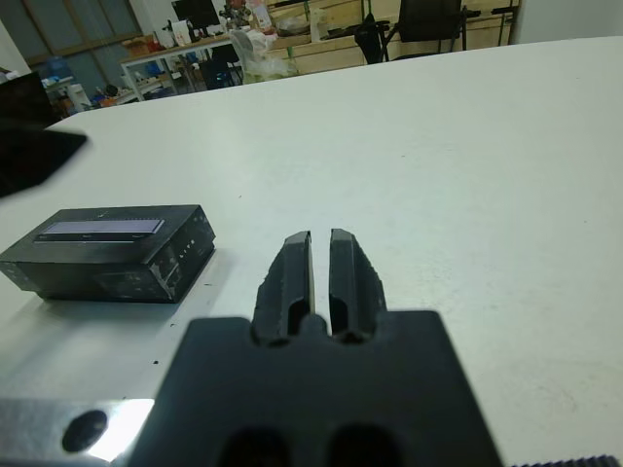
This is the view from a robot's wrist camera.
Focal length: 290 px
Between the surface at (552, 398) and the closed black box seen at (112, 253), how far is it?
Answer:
Approximately 205 millimetres.
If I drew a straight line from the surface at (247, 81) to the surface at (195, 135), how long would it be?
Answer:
Approximately 2164 millimetres.
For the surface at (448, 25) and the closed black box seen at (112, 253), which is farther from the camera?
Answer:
The surface at (448, 25).
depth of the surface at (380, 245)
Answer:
Approximately 171 millimetres.
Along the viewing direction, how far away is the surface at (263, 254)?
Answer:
Approximately 183 millimetres.
